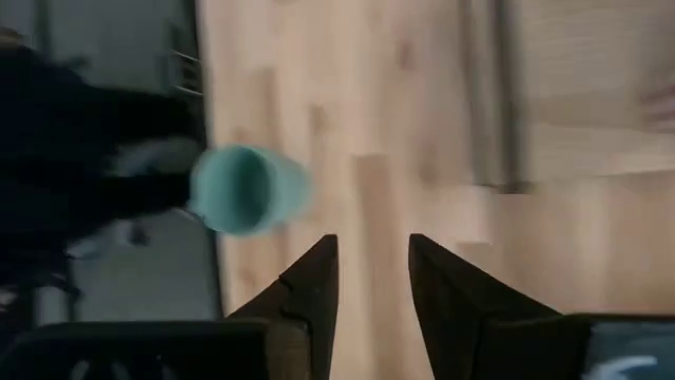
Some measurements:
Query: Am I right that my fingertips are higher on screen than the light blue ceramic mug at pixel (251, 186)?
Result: No.
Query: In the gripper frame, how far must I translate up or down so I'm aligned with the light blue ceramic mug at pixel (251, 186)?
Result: Move 7.5 cm down.
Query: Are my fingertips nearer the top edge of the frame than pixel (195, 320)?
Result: Yes.
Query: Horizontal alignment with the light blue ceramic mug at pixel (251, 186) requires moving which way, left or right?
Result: My answer: left.
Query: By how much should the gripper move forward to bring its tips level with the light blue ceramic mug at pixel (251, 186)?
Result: Approximately 27.1 cm.
